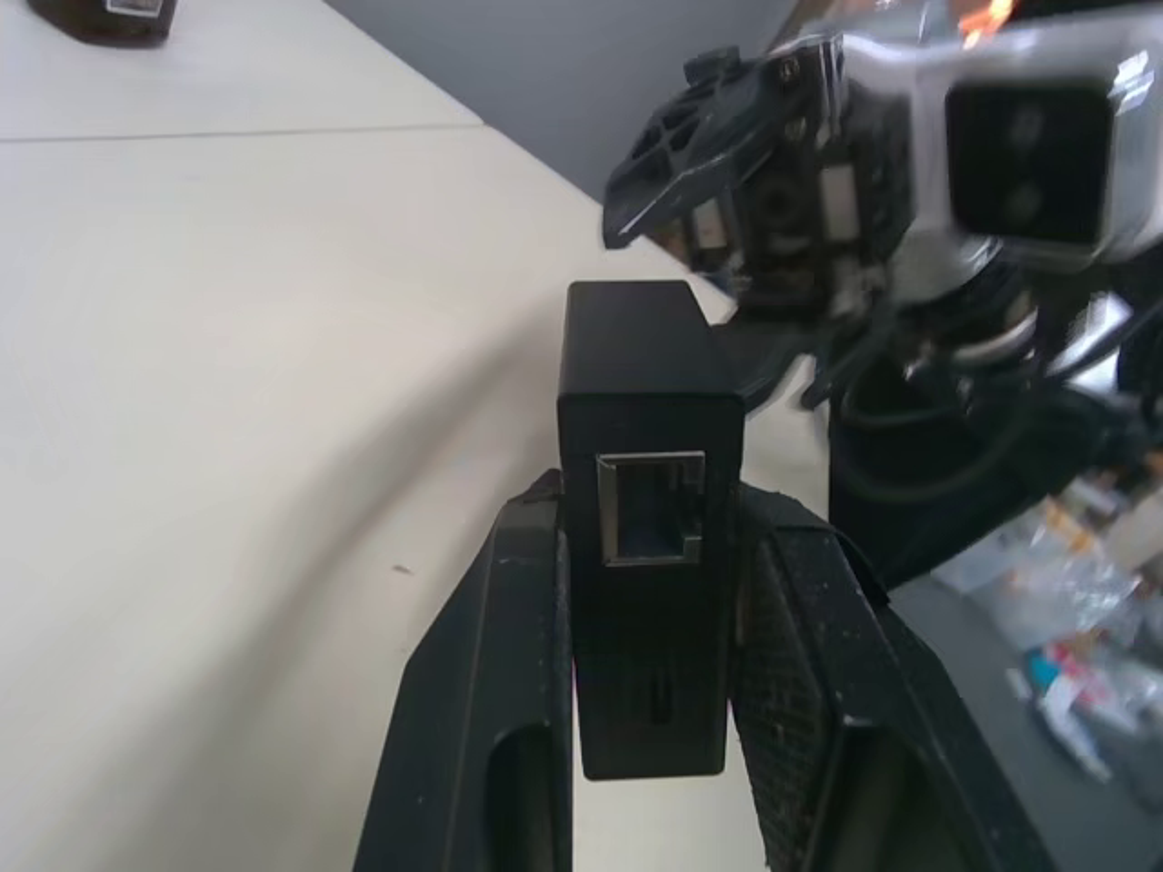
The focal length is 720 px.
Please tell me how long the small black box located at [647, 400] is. Approximately 0.072m.
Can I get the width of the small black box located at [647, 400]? Around 0.019m, I'd say.
